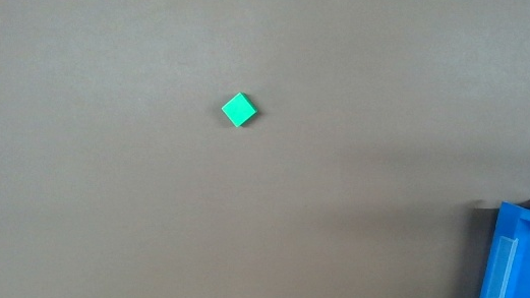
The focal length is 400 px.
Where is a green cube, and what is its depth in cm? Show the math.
Position in the image: (239, 110)
Opposite edges: (229, 117), (249, 100)
Size in the image = sqrt((249 - 229)^2 + (117 - 100)^2) = 26 px
Actual size: about 3.8 cm
Depth = focal length * actual size / size in the image = 400 * 3.8 / 26 = 58.5 cm
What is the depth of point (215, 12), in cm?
55.4
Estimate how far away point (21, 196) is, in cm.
62.4
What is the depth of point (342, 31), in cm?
55.6
